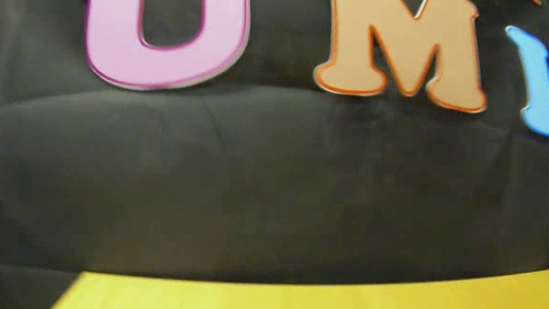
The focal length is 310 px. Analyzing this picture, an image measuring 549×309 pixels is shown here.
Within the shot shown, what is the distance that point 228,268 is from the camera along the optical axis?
427mm

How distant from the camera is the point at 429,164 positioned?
434 mm

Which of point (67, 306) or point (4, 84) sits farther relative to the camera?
point (4, 84)

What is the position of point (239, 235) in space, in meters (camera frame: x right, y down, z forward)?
(-0.051, 0.134, 0.422)

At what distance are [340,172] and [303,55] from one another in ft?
0.635

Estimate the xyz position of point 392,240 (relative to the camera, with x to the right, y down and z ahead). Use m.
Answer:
(0.199, 0.145, 0.449)

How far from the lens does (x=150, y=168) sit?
1.309ft

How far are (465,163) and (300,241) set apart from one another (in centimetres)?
32.2

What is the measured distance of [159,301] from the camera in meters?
0.348

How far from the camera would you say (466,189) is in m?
0.446

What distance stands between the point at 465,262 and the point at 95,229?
2.232 feet

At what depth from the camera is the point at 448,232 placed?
45.8cm

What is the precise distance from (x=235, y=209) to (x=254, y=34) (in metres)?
0.285

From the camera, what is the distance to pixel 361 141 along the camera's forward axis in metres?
0.421

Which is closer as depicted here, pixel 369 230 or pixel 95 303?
pixel 95 303

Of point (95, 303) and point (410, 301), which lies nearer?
point (95, 303)

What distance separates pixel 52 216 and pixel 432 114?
2.070 ft

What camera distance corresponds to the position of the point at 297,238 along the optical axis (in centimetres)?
43.3

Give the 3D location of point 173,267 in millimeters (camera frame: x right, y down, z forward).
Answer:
(-156, 198, 417)

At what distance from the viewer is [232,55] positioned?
0.394 m

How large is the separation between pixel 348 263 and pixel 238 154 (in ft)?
0.861
